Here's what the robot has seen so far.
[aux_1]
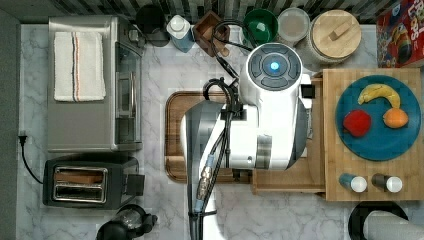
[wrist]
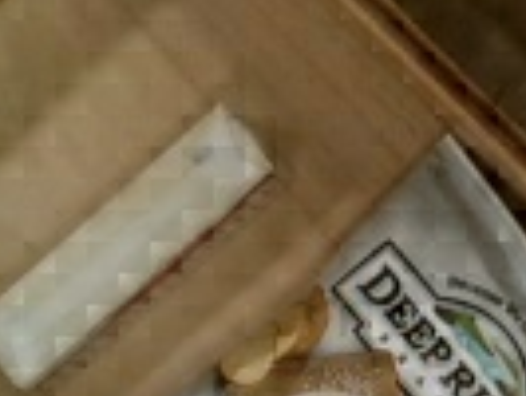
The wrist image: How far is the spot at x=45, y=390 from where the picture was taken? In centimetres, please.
46.7
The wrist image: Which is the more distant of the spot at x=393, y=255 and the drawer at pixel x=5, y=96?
drawer at pixel x=5, y=96
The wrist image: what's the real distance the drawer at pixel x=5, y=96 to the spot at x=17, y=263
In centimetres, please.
6.3
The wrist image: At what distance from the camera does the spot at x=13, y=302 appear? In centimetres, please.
43.9
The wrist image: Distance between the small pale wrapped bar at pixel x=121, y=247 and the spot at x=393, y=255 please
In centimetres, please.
9.3
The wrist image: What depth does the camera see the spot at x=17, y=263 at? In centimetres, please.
47.6
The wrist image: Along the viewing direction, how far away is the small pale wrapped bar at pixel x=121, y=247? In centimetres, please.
43.1
